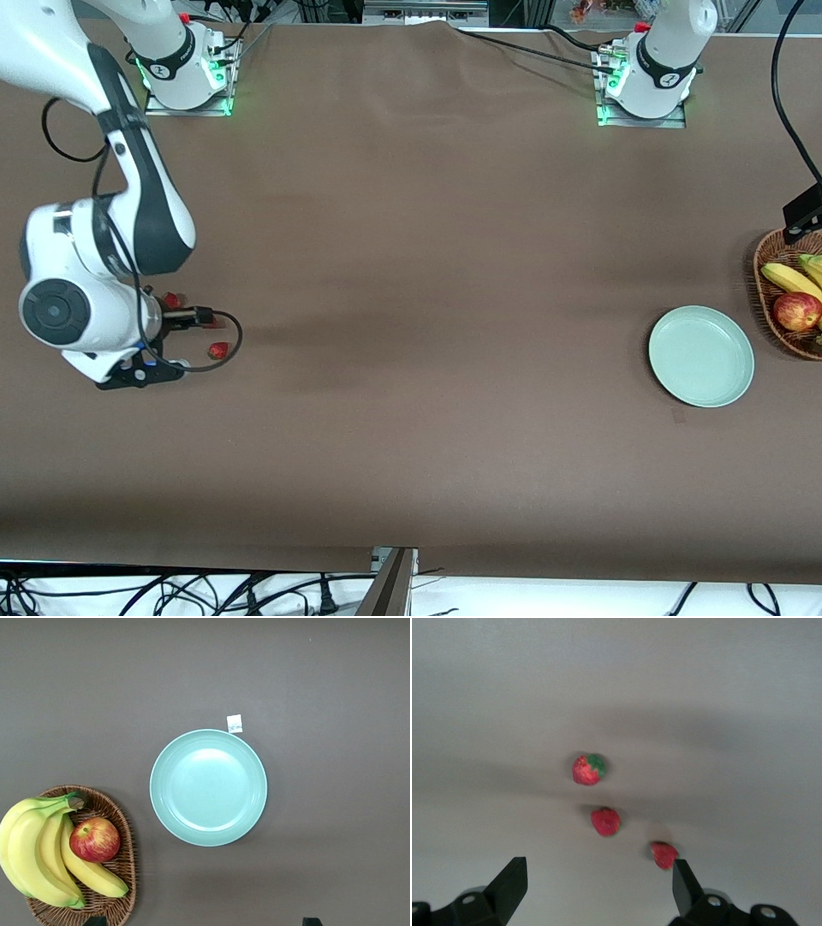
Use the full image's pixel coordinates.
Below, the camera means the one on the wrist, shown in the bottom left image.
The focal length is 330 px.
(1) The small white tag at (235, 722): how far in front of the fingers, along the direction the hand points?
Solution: ~0.415 m
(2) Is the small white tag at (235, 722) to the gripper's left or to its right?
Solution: Right
